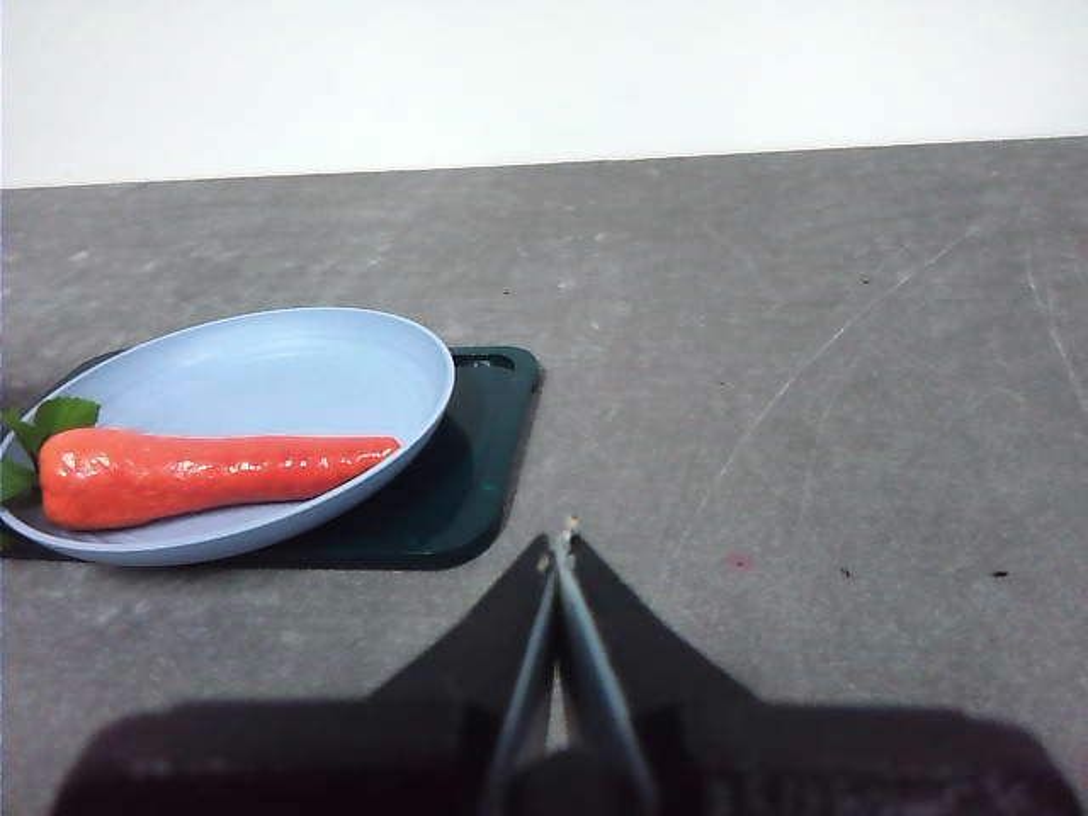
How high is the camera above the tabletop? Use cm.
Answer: 21.3 cm.
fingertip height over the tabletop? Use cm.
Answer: 12.1 cm.
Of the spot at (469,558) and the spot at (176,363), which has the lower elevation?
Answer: The spot at (469,558).
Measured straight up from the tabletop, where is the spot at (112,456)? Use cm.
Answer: 4.6 cm.
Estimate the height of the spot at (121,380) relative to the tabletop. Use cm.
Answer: 2.6 cm.
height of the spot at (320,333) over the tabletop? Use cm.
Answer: 2.6 cm.
